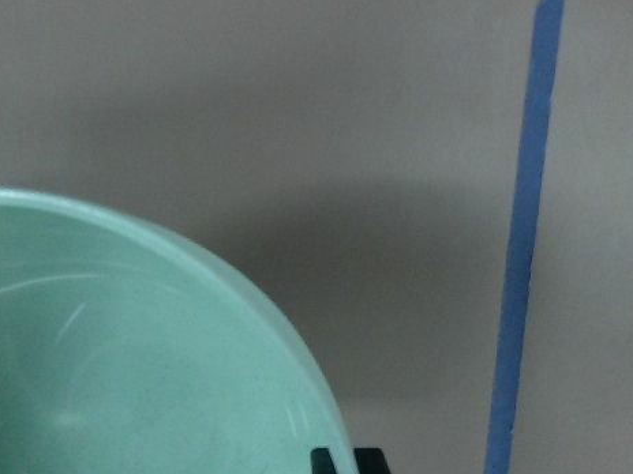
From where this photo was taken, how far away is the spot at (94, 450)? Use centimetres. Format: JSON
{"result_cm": 18.2}
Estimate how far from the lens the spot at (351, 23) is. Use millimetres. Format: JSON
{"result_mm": 222}
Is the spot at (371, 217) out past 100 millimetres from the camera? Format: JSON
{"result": true}
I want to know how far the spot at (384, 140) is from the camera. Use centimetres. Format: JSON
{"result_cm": 22.7}
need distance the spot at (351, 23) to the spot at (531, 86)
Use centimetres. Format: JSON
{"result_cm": 6.7}
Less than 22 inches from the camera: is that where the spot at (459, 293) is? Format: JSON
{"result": true}
